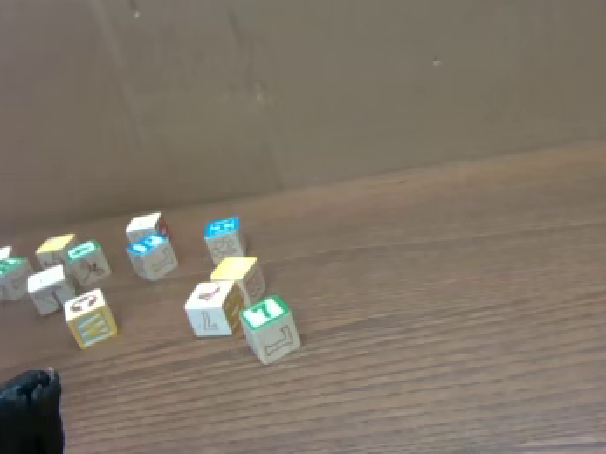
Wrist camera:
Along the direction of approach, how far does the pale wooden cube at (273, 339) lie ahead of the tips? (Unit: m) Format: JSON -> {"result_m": 0.238}
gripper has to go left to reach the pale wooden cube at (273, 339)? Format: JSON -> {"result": true}
